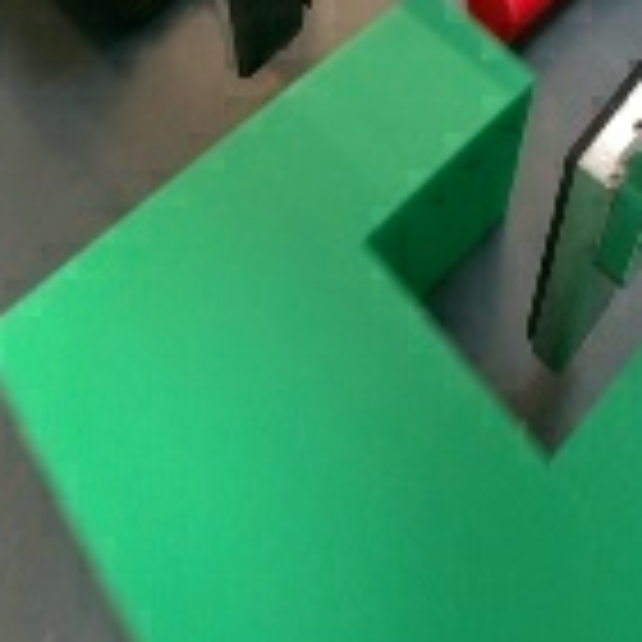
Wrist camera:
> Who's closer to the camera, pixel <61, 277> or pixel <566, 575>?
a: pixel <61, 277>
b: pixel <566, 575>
b
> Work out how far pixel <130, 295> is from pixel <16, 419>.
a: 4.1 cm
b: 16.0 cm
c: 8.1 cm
a
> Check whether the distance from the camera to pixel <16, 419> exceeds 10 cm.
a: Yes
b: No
a
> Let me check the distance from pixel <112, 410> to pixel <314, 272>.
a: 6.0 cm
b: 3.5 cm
b
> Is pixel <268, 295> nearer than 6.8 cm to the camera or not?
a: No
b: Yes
a
